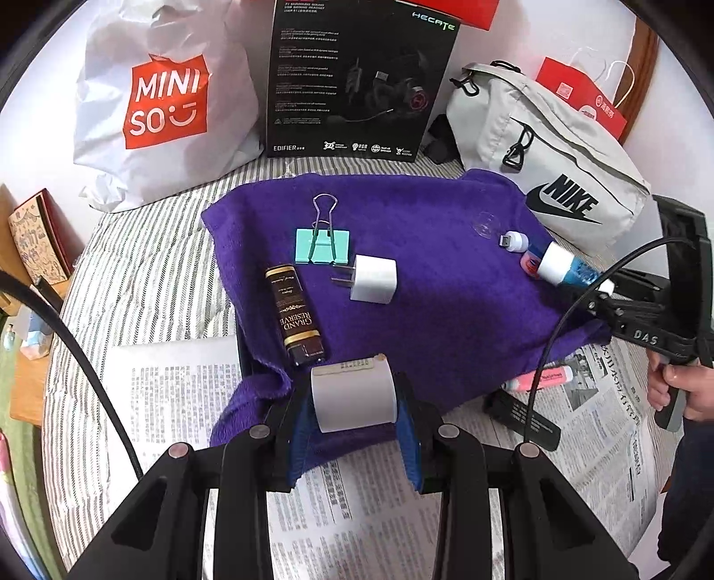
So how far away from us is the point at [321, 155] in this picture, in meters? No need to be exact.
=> 0.32
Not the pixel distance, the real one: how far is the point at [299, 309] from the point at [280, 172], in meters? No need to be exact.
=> 0.21
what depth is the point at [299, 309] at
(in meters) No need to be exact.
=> 0.18
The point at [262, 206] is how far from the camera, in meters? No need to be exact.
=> 0.21
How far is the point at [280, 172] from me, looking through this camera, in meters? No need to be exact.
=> 0.29
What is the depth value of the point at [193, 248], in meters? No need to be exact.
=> 0.21
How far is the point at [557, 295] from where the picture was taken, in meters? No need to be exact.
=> 0.24
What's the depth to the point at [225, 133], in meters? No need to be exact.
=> 0.22
